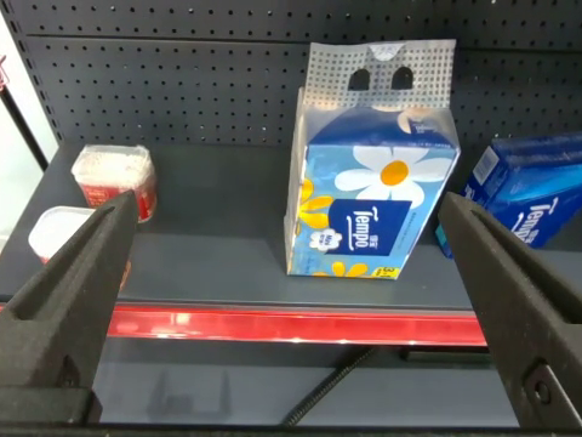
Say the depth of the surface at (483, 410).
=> Looks like 801 millimeters.
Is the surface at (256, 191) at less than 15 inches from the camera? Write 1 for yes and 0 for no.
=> 0
